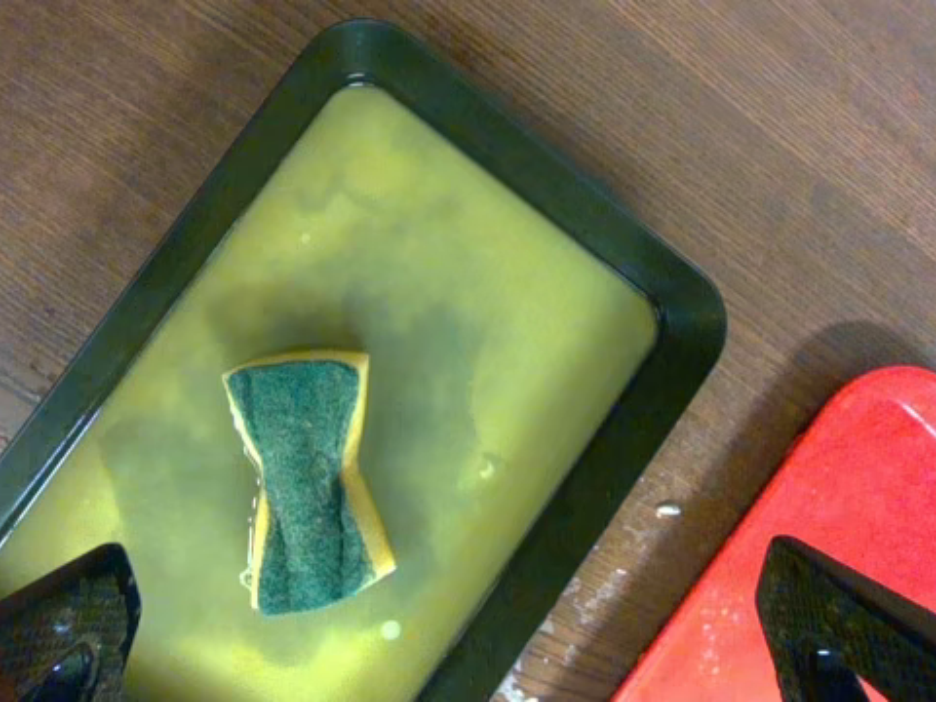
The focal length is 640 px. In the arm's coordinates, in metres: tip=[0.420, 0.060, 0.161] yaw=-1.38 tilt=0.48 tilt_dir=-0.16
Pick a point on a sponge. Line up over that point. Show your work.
Sponge: pixel (307, 478)
Where the gripper would land: (376, 430)
Error right in the image ≈ -0.027 m
Error up in the image ≈ -0.013 m
Image right, in the arm's axes = (cos(yaw), sin(yaw)) = (cos(-1.38), sin(-1.38)) = (0.190, -0.982)
Image up, in the arm's axes = (-sin(yaw), cos(yaw)) = (0.982, 0.190)
Move = error right × image right + error up × image up = -0.027 × (0.190, -0.982) + (-0.013) × (0.982, 0.190) = (-0.018, 0.024) m
Target = tip + move = (0.420, 0.060) + (-0.018, 0.024) = (0.402, 0.084) m
Distance to move = √((-0.018)² + 0.024²) = 0.030 m
Already lined up (within 0.02 m)? 0.030 ≥ 0.02, so no
